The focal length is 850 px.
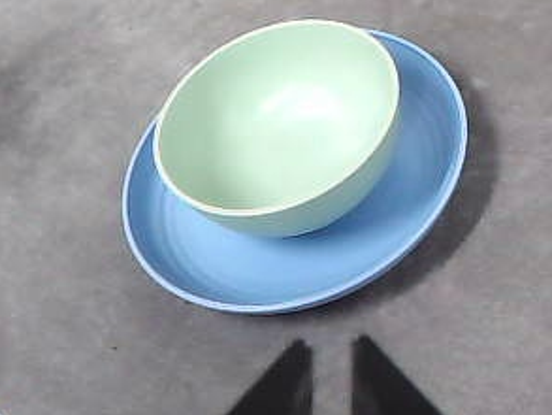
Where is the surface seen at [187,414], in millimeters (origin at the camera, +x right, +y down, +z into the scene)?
(-43, 100, 424)

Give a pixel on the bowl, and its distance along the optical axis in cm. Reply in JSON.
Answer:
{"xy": [276, 123], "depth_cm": 49.4}

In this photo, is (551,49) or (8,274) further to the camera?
(8,274)

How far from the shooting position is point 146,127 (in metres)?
0.558

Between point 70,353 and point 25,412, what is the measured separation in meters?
0.036

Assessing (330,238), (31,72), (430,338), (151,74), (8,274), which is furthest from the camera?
(31,72)

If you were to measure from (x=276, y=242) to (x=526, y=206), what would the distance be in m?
0.133

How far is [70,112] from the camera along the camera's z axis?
1.940 ft

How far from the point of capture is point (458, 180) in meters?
0.452

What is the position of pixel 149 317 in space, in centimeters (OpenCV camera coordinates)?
(-6.8, 5.9, 46.6)

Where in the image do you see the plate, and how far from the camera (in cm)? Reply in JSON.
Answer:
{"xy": [424, 176], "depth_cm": 45.0}

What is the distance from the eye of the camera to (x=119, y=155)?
1.805 feet

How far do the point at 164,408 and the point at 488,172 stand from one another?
0.206m

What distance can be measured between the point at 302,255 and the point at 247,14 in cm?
22.3

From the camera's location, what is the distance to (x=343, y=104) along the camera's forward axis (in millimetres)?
477

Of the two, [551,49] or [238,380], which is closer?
[238,380]

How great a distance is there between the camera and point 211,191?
0.461 m

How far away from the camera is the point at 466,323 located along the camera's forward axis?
0.401 metres

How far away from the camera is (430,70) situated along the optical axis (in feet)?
1.546
